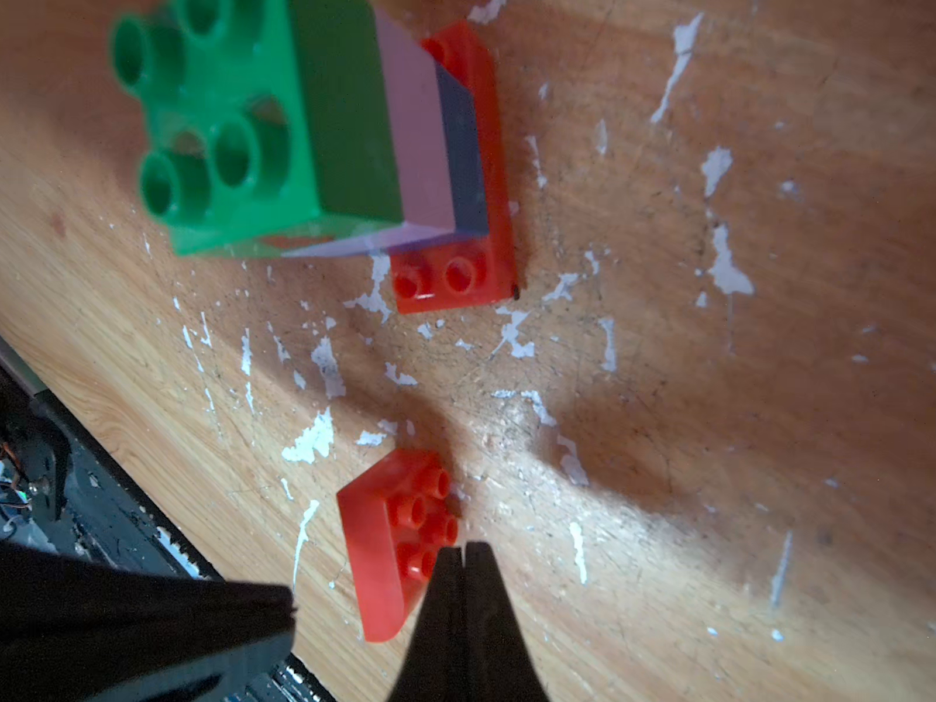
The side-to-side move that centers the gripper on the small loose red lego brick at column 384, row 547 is 2.5 centimeters left.
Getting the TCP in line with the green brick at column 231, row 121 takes 2.9 centimeters left and 8.9 centimeters up.
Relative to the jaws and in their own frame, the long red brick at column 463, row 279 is 0.2 centimeters left, 5.5 centimeters up and 3.7 centimeters forward.
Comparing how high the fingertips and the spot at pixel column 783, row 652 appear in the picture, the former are higher.
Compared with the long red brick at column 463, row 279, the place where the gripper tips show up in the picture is lower.
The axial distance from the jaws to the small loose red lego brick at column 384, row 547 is 1.6 centimeters.
